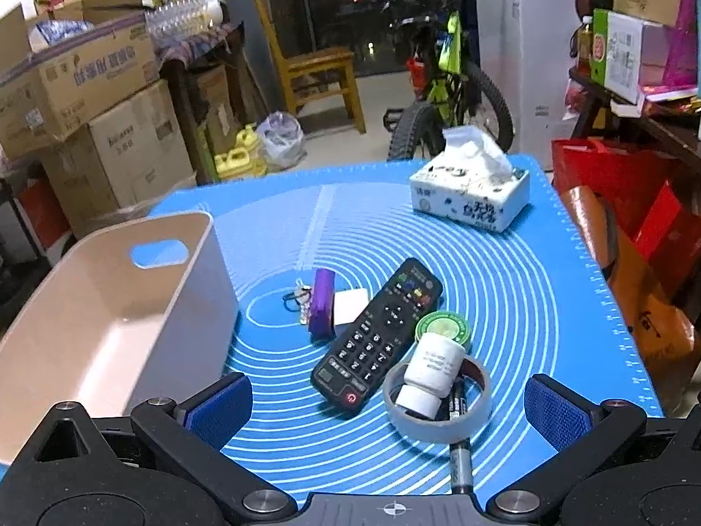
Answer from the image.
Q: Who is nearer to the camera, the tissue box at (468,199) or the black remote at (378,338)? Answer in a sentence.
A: Comparing the tissue box at (468,199) with the black remote at (378,338), the nearer to the camera is the black remote.
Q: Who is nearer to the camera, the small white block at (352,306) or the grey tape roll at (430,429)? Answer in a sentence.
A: Comparing the small white block at (352,306) with the grey tape roll at (430,429), the nearer to the camera is the grey tape roll.
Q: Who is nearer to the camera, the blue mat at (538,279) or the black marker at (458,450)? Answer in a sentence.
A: Comparing the blue mat at (538,279) with the black marker at (458,450), the nearer to the camera is the black marker.
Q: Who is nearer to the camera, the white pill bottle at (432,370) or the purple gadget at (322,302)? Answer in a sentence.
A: Comparing the white pill bottle at (432,370) with the purple gadget at (322,302), the nearer to the camera is the white pill bottle.
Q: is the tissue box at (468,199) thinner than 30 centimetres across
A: Yes
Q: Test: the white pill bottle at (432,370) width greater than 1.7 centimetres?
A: Yes
